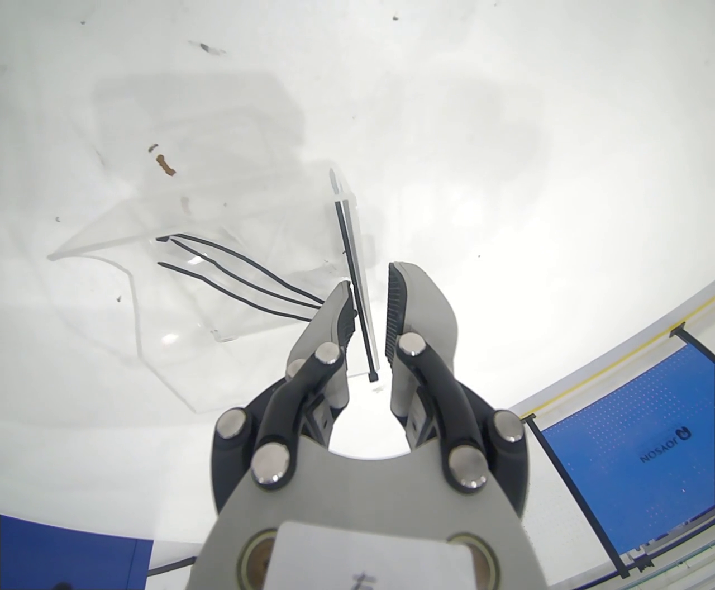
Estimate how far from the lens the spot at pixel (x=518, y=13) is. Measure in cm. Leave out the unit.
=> 9.6
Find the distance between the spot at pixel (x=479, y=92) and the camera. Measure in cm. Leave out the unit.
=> 11.3
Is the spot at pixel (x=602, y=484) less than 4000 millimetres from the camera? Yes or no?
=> Yes.
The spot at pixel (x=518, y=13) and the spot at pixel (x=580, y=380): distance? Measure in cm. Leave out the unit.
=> 291.6
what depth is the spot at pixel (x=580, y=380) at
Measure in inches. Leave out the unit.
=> 86.2
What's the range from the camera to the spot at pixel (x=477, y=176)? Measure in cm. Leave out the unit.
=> 13.5
